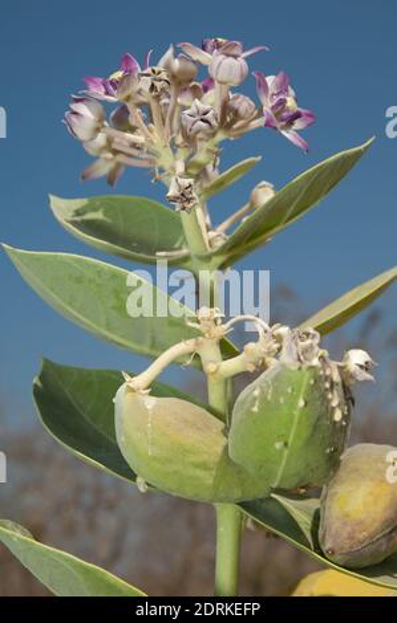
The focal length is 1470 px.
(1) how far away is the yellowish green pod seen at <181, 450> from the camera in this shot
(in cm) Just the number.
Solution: 77.8
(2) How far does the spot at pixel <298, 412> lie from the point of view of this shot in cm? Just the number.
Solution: 75.2
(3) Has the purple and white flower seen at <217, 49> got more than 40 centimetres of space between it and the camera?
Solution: Yes.
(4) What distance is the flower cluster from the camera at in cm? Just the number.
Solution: 86.6
